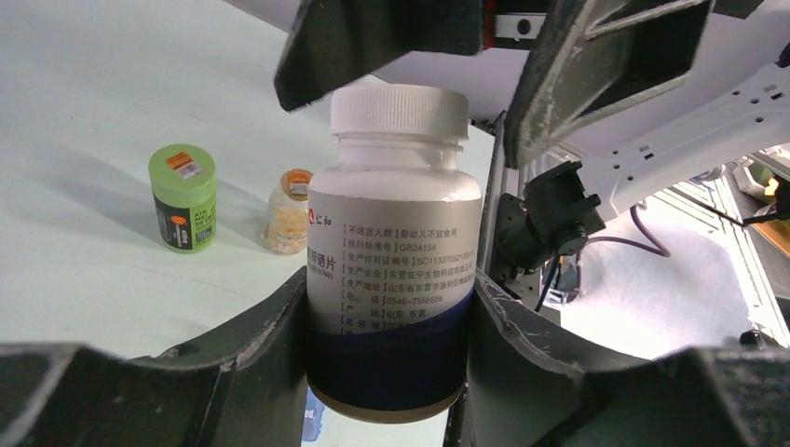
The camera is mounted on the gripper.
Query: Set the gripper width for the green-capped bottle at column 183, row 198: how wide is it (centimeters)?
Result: 4.9 centimeters.
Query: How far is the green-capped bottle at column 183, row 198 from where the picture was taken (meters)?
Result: 0.322 meters.
